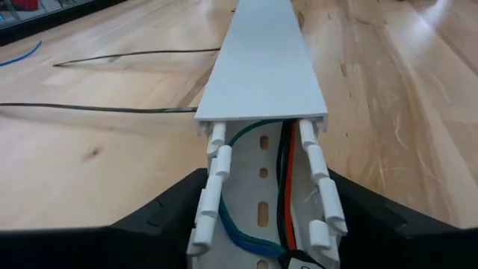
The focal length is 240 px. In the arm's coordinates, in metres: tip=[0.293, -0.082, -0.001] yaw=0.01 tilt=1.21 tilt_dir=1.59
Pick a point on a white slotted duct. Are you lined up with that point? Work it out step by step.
White slotted duct: at (248, 202)
Spot straight below the gripper: (263, 195)
Error right in the image ≈ -0.007 m
Error up in the image ≈ -0.004 m
Image right, in the arm's axes = (cos(yaw), sin(yaw)) = (cos(0.01), sin(0.01)) = (1.000, 0.010)
Image up, in the arm's axes = (-sin(yaw), cos(yaw)) = (-0.010, 1.000)
Move = error right × image right + error up × image up = -0.007 × (1.000, 0.010) + (-0.004) × (-0.010, 1.000) = (-0.007, -0.004) m
New position = tip + move = (0.293, -0.082) + (-0.007, -0.004) = (0.286, -0.086) m
Length of the move = √((-0.007)² + (-0.004)²) = 0.008 m
Lined up (within 0.02 m)? 0.008 < 0.02, so yes
